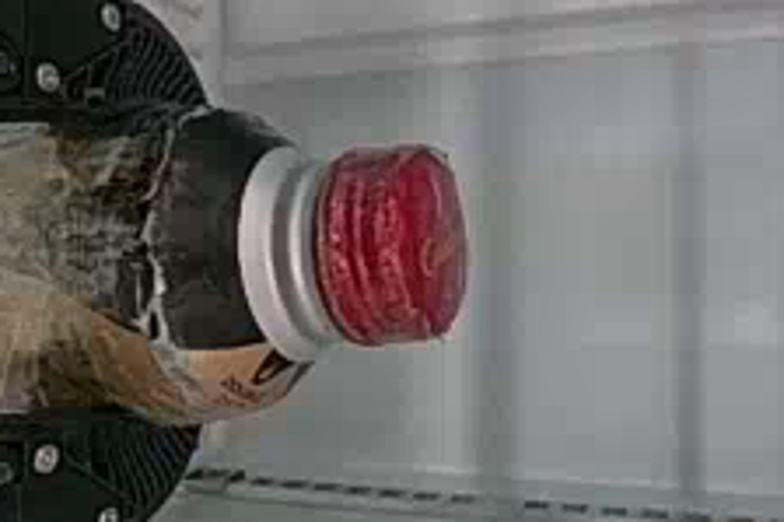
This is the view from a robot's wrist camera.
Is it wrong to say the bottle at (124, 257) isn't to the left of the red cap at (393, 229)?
yes

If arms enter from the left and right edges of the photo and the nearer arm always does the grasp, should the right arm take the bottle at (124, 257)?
no

